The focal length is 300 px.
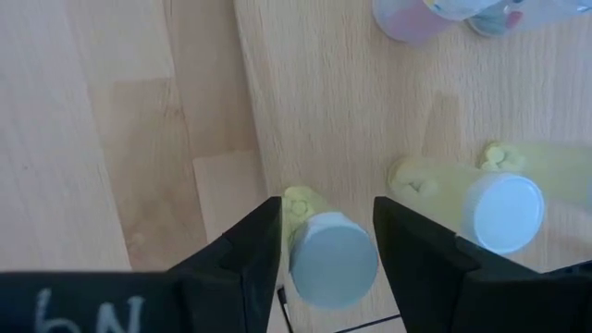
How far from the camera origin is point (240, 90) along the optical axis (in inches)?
6.93

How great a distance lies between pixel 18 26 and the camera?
152 mm

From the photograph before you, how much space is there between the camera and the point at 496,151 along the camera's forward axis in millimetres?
153

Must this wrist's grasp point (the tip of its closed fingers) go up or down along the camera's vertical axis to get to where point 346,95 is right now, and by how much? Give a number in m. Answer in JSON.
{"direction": "up", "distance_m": 0.051}

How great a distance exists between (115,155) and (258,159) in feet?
0.27

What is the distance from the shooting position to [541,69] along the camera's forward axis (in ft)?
0.51

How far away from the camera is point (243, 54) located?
0.435 ft

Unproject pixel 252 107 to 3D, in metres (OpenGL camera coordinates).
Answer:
(-0.019, 0.025, -0.136)

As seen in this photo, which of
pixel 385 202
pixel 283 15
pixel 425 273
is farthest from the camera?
pixel 283 15

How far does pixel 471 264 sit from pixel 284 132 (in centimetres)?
9.4

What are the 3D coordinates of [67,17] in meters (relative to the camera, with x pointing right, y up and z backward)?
(-0.118, 0.077, -0.155)

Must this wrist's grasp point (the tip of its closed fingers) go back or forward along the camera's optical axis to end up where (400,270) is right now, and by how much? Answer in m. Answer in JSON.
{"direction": "back", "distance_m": 0.025}

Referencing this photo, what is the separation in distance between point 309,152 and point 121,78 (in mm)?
113

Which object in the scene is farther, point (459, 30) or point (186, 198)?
point (186, 198)

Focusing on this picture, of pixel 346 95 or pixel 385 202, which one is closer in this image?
pixel 385 202

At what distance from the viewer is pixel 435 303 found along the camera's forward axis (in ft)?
0.22

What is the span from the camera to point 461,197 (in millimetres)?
100

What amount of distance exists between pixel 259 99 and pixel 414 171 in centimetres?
7.8

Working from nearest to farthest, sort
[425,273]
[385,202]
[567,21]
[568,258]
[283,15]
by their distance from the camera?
1. [425,273]
2. [385,202]
3. [283,15]
4. [567,21]
5. [568,258]

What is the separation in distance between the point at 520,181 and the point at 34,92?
8.78 inches

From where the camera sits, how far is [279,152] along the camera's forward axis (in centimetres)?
13.9

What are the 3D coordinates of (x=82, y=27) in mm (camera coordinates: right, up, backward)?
(-112, 73, -157)

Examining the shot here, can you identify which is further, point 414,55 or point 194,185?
point 194,185

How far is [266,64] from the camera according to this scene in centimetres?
13.3

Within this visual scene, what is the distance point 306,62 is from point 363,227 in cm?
8.4

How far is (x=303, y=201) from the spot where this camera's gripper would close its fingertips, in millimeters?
21

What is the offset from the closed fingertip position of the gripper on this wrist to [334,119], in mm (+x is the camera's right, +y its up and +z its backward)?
(9, 39, -32)
